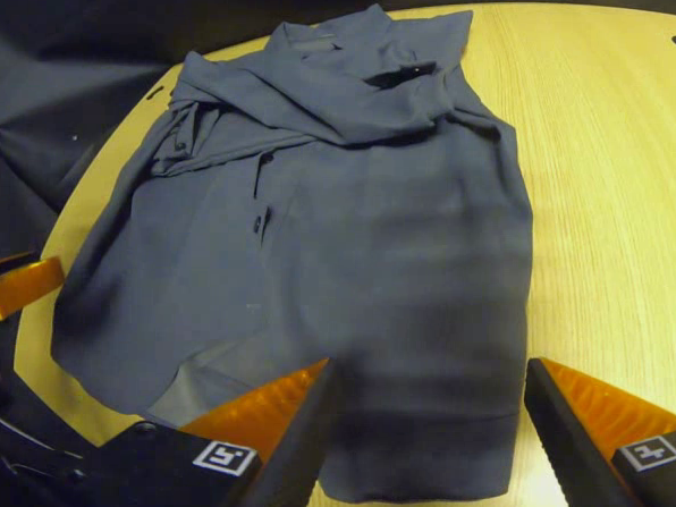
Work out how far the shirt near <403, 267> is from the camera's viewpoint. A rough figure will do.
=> 10 inches.
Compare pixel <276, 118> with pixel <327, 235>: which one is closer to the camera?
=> Pixel <327, 235>.
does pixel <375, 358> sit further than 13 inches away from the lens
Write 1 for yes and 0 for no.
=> 0
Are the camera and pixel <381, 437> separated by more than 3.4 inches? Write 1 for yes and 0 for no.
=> 1
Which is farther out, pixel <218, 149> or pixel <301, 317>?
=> Pixel <218, 149>.
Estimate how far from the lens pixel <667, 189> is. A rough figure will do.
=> 8 inches.
